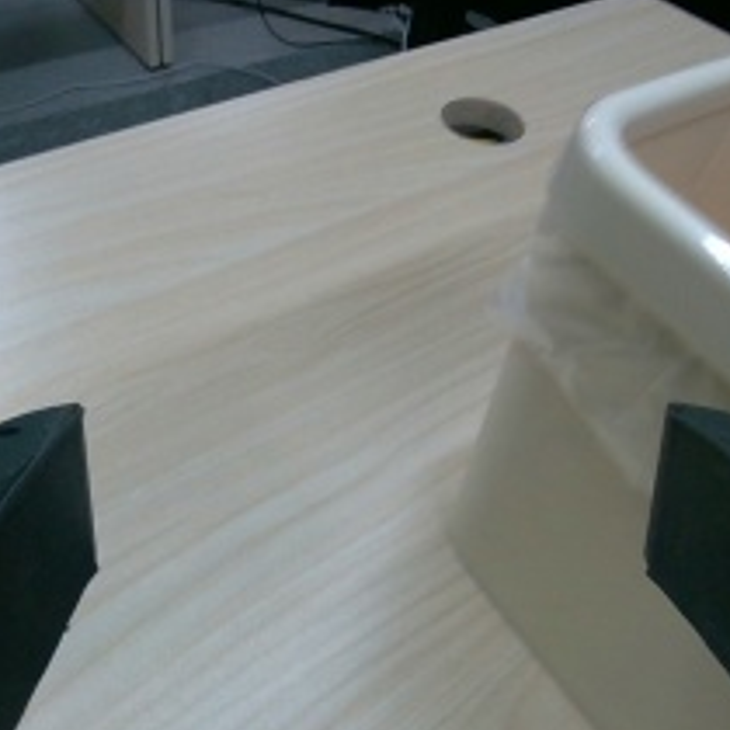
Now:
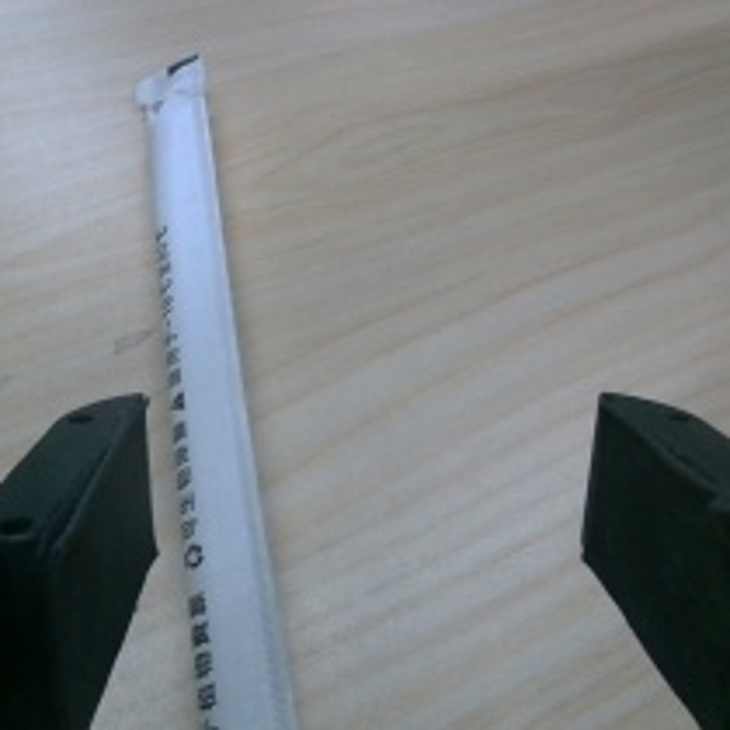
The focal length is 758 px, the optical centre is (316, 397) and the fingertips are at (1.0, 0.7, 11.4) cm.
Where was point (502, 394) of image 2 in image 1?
[203, 619]
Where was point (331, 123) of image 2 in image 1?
[77, 388]
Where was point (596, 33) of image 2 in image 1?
[294, 281]
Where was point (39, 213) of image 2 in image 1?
out of view
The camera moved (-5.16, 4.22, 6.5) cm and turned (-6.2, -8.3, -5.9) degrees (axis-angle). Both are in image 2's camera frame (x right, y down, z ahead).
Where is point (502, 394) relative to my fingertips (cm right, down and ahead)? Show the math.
Same point in image 1: (203, 619)
Lens distortion: small
Corrected for the turn = (203, 619) rotated by (6.2, 8.3, 5.9) degrees = (298, 523)
Parallax in x = 298 - 502 = -204 px
Pixels from centre = 298 - 316 = -18 px
Depth = (focal length * move right - pixels from centre * move ahead) / parallax = (758 * (-5.16) - (-18) * 6.5) / (-204) = (-3911.28 - (-117)) / (-204) = -3794.28 / (-204) = 18.6 cm
Right of the camera = (x - centre x) * depth / focal length = (502 - 316) * 18.6 / 758 = 4.6 cm
Down from the camera = (y - centre y) * depth / focal length = (394 - 397) * 18.6 / 758 = -0.1 cm
Offset = (right, down, depth) - fingertips = (4.6, -0.1, 18.6) - (1.0, 0.7, 11.4) = (3.6, -0.8, 7.2) cm
Between the fingers? no
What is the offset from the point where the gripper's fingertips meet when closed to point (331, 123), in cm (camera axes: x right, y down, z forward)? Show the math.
Same point in image 1: (77, 388)
Lens distortion: small
Corrected for the turn = (77, 388) rotated by (6.2, 8.3, 5.9) degrees = (198, 289)
Parallax in y = 289 - 123 = 166 px
Pixels from centre = 289 - 397 = -108 px
Depth = (focal length * move down - pixels from centre * move ahead) / parallax = (758 * 4.22 - (-108) * 6.5) / 166 = (3198.76 - (-702)) / 166 = 3900.76 / 166 = 23.5 cm
Right of the camera = (x - centre x) * depth / focal length = (331 - 316) * 23.5 / 758 = 0.5 cm
Down from the camera = (y - centre y) * depth / focal length = (123 - 397) * 23.5 / 758 = -8.5 cm
Offset = (right, down, depth) - fingertips = (0.5, -8.5, 23.5) - (1.0, 0.7, 11.4) = (-0.5, -9.2, 12.1) cm
Between the fingers? no
